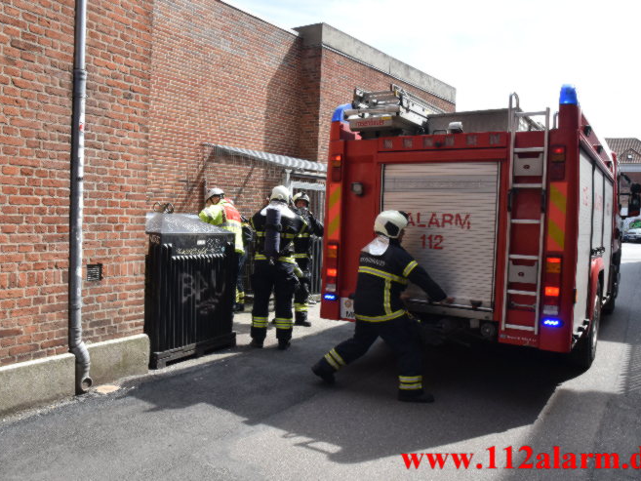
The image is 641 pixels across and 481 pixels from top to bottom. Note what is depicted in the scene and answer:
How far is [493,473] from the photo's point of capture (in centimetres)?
379

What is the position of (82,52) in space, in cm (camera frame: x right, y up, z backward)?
(-200, 158, -485)

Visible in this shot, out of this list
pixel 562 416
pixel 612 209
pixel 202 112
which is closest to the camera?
pixel 562 416

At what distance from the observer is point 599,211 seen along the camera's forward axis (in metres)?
6.56

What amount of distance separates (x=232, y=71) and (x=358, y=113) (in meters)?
7.59

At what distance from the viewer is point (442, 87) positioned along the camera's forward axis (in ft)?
67.0

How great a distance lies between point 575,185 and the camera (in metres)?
4.84

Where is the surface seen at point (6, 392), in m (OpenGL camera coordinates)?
(-2.41, -1.17, -4.43)

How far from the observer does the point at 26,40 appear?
4.50 metres

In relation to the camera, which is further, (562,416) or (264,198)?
(264,198)

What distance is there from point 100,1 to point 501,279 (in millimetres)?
4299

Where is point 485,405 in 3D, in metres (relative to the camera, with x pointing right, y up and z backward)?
(1.47, -1.47, -5.16)

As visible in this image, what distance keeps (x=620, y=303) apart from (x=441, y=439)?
900cm

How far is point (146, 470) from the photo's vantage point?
368 centimetres

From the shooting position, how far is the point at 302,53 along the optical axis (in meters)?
14.8

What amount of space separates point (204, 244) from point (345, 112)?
6.84 feet

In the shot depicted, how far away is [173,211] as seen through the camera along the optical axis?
1131 cm

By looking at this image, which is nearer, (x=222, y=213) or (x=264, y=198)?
(x=222, y=213)

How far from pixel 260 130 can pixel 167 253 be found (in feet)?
27.4

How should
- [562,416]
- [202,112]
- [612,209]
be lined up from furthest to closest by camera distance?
[202,112] → [612,209] → [562,416]

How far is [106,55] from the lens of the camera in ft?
16.9

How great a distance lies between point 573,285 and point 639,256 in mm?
26802

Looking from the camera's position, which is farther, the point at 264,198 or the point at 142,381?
the point at 264,198
